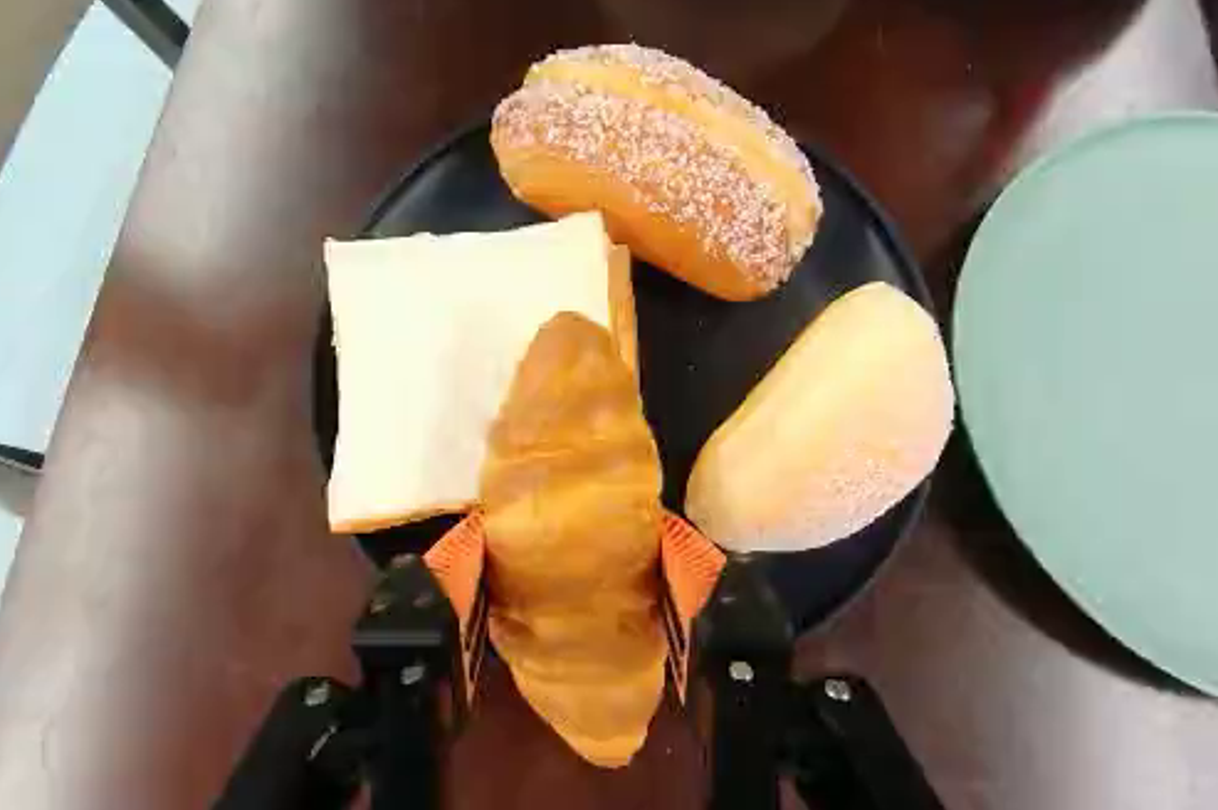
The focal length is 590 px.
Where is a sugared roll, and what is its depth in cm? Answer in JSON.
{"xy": [628, 134], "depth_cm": 21.3}
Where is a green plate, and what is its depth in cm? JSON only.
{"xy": [1150, 297], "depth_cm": 25.1}
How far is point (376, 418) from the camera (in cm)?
21.3
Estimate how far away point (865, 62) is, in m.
0.290
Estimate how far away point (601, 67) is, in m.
0.223
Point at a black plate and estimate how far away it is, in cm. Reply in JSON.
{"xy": [710, 346], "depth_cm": 25.7}
